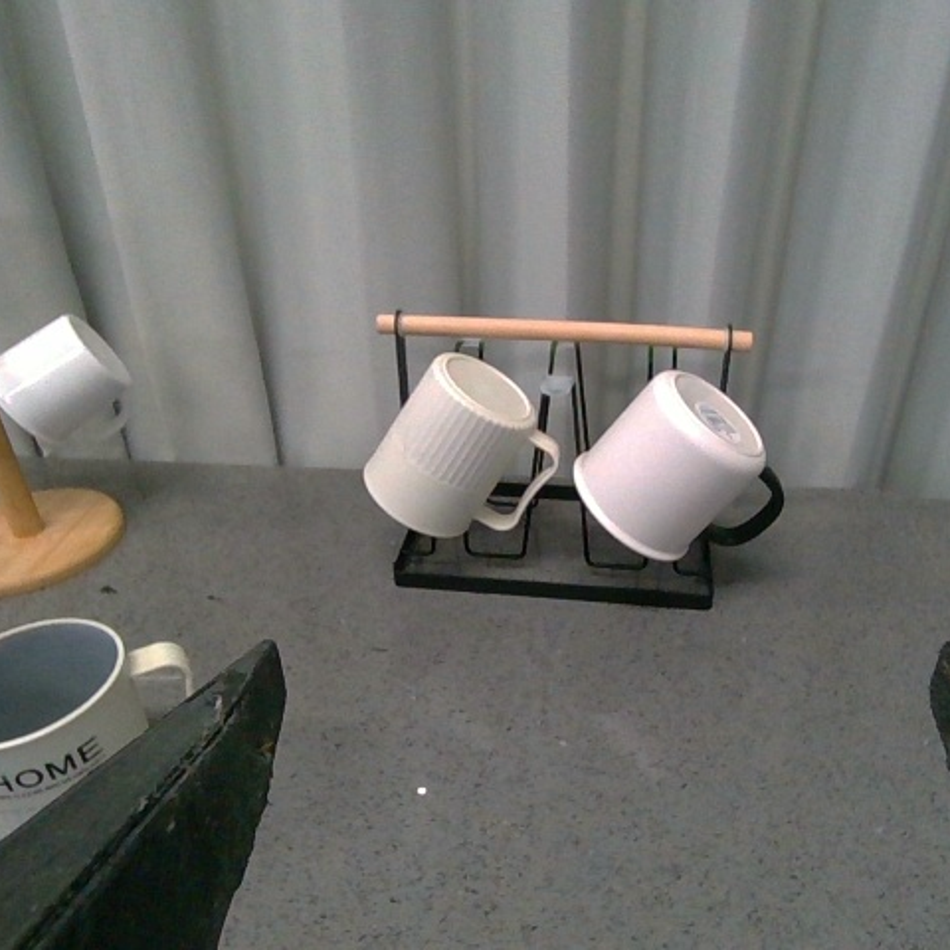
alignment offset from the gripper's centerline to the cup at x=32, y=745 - 214 millimetres to the left, 186 millimetres down
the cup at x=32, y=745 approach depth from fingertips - 149 millimetres
